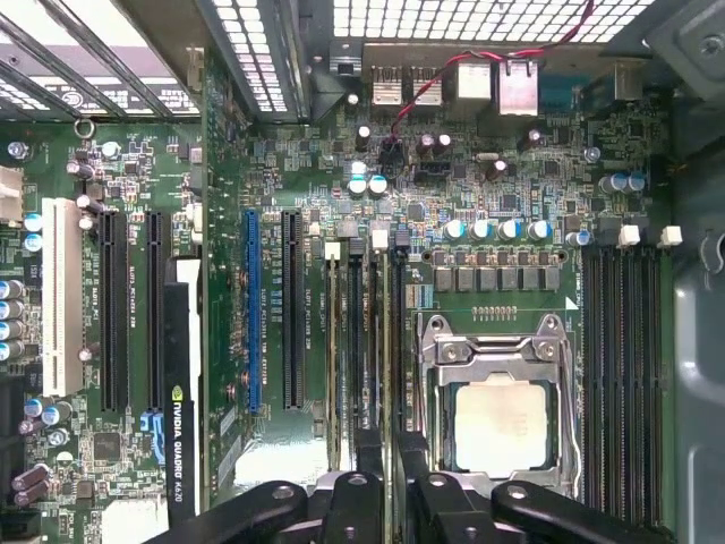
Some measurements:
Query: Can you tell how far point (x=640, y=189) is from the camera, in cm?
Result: 21.2
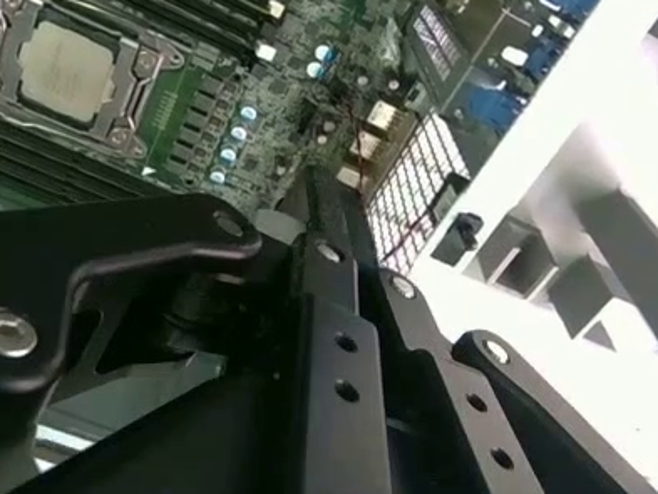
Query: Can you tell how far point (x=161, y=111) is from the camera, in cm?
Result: 34.5
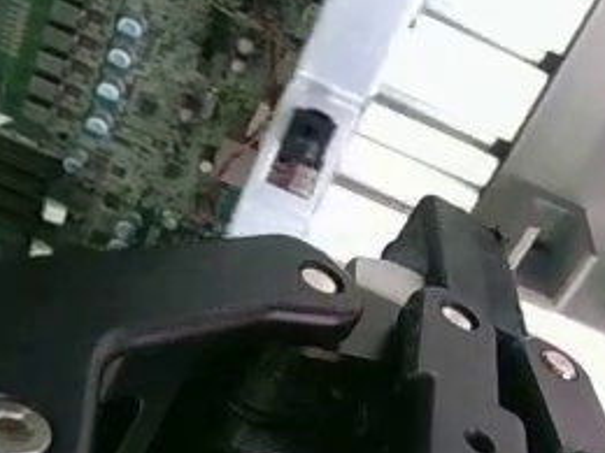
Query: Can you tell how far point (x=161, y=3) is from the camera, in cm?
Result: 34.1
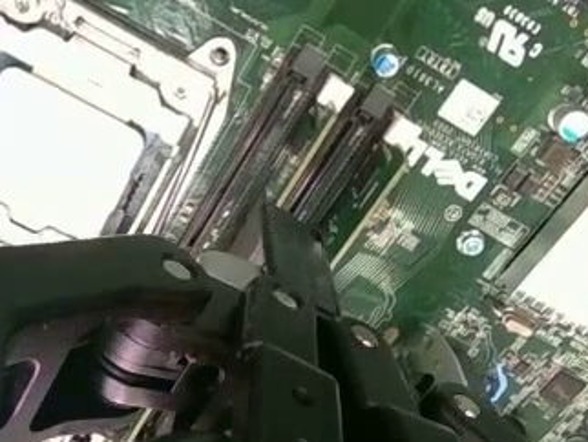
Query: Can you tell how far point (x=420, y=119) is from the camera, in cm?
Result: 20.9
